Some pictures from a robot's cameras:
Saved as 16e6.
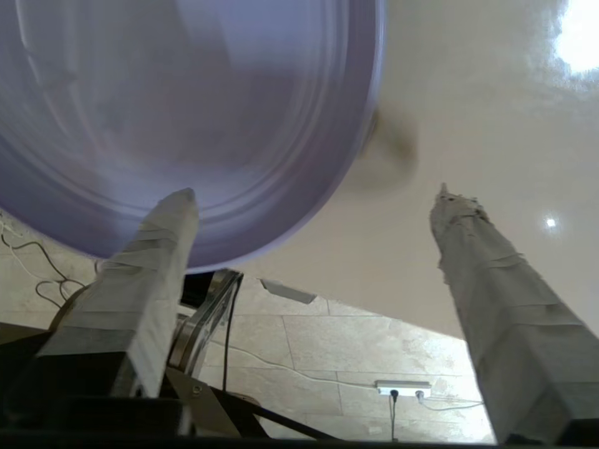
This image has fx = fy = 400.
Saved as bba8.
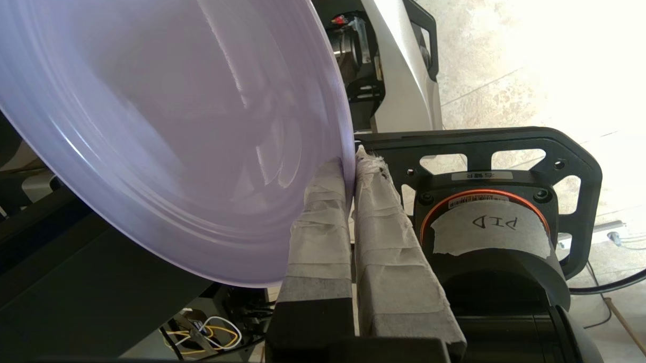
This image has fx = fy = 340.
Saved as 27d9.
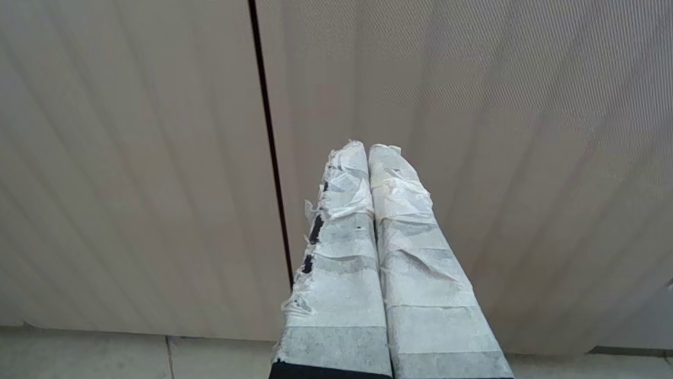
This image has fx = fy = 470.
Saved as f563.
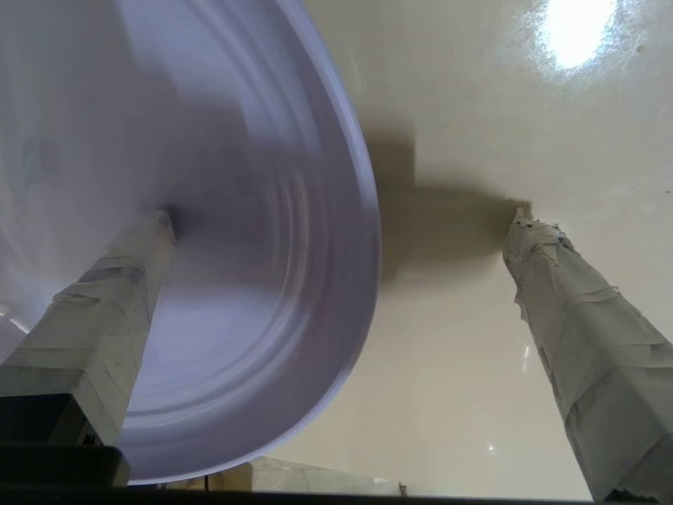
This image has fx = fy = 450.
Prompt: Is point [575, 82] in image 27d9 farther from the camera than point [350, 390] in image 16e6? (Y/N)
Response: N

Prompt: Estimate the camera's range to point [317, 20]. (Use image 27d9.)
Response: 27cm

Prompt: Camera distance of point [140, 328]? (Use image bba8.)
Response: 28cm

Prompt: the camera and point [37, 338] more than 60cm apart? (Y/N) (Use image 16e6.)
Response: N

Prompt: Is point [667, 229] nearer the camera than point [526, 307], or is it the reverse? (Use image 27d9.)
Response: point [667, 229]

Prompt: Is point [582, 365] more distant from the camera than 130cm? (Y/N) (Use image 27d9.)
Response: N

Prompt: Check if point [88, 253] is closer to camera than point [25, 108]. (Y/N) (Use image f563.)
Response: N

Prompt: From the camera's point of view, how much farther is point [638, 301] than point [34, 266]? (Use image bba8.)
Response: 110cm

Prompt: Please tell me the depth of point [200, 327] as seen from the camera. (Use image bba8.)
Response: 42cm

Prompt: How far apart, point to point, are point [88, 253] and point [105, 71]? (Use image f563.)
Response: 7cm

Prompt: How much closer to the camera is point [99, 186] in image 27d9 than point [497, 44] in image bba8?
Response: 52cm

